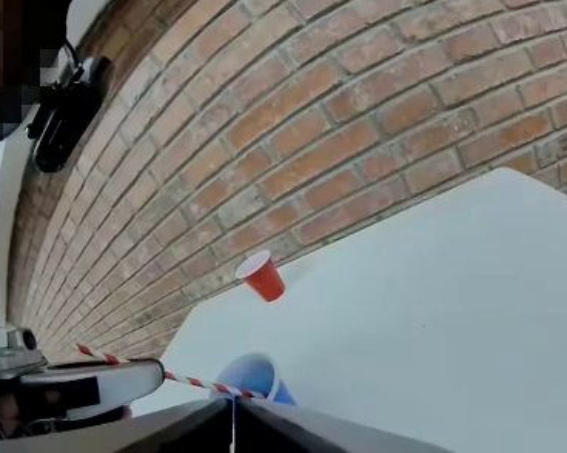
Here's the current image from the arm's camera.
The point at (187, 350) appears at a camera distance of 0.444 metres.
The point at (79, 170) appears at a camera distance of 0.523 metres.
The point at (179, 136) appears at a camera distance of 0.474 metres.
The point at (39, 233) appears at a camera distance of 0.639 metres.
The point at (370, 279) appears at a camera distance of 0.356 metres.
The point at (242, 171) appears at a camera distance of 0.491 metres.
